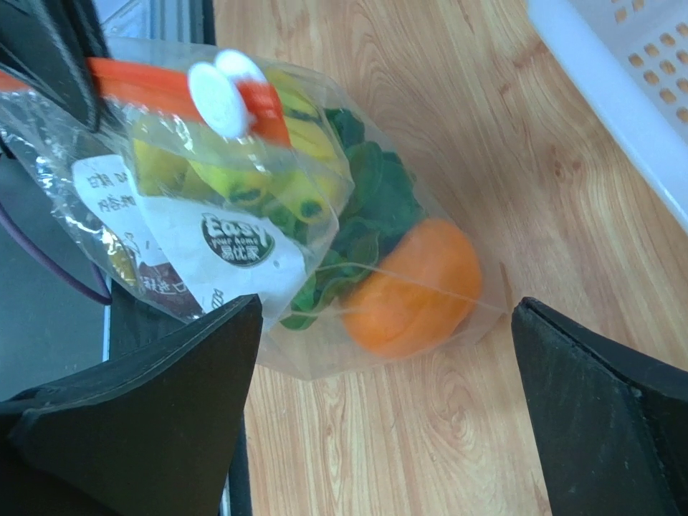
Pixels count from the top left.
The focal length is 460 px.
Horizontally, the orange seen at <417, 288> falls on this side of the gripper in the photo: right
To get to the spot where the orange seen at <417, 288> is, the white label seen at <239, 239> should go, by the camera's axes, 7 centimetres right, 2 centimetres down and 6 centimetres forward.
